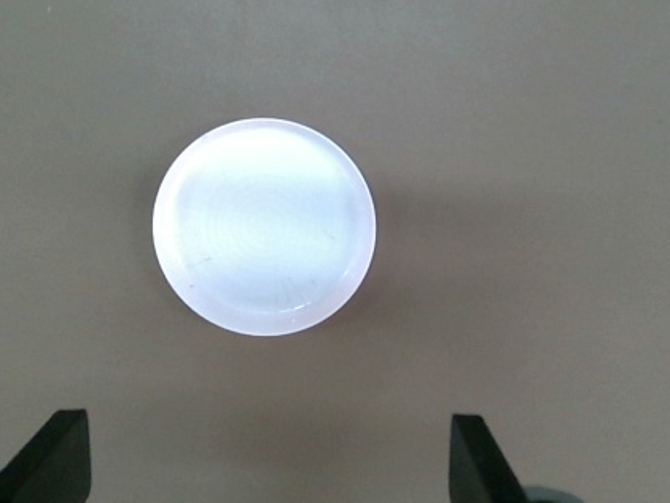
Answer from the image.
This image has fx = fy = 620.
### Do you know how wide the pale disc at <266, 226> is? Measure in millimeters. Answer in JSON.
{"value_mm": 184}

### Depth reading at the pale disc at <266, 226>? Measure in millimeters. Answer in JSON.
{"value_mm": 526}

